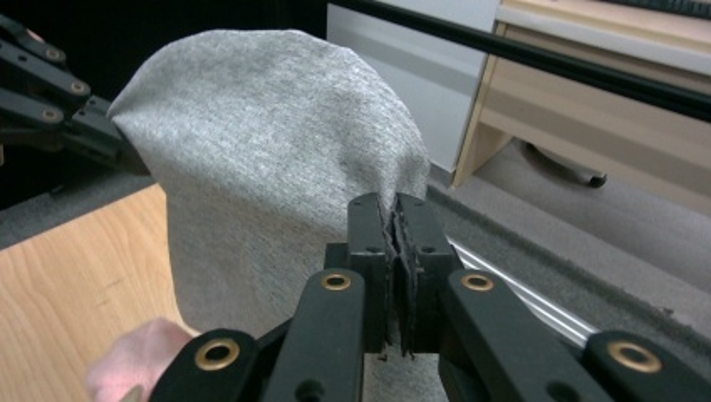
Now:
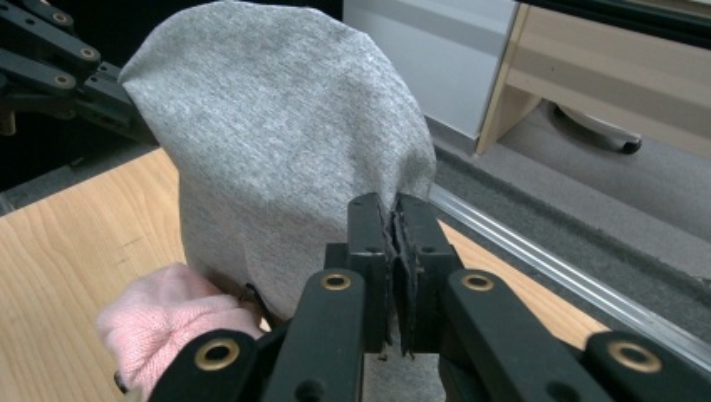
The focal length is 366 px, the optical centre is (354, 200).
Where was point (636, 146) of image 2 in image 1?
[602, 180]
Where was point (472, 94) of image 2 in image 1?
[448, 130]
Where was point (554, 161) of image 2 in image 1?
[526, 194]
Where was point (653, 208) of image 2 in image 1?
[618, 240]
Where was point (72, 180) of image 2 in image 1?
[52, 207]
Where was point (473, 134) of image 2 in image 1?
[450, 167]
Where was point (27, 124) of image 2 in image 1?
[8, 153]
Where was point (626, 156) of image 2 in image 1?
[593, 189]
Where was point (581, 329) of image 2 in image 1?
hidden
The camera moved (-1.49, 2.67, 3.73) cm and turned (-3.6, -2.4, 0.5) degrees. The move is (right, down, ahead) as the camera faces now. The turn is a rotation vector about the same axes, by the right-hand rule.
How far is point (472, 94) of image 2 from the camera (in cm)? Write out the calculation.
In image 1: (448, 130)
Lens distortion: small
Without the rotation = (448, 130) rotated by (3.6, 2.4, -0.5) degrees = (465, 104)
Parallax in y = 104 − 94 = 10 px
Pixels from centre = 104 − 200 = -96 px
Depth = (focal length × move down − pixels from centre × move ahead) / parallax = (366 × 2.67 − (-96) × 3.73) / 10 = (977.22 − (-358.08)) / 10 = 1335.3 / 10 = 133.5 cm
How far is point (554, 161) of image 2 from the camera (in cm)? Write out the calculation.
In image 1: (526, 194)
Lens distortion: small
Without the rotation = (526, 194) rotated by (3.6, 2.4, -0.5) degrees = (546, 169)
Parallax in x = 546 − 554 = -8 px, too small to triangulate
Depth by eye ≈ 146.5 cm
